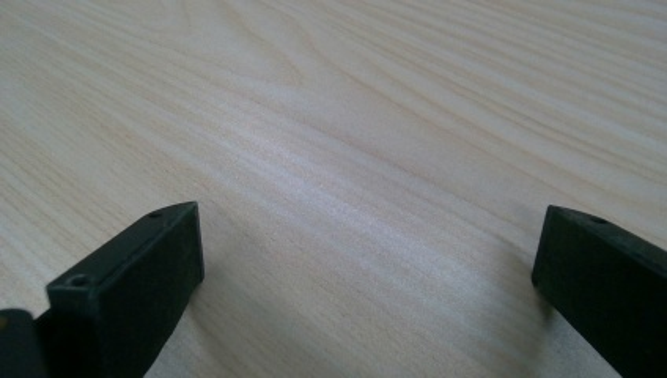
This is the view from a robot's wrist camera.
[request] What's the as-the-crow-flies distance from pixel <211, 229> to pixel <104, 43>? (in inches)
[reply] 3.9 inches
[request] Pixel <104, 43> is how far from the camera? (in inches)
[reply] 5.5 inches
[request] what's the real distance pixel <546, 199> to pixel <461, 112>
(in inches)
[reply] 1.6 inches
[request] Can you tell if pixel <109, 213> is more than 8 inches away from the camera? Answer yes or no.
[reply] no
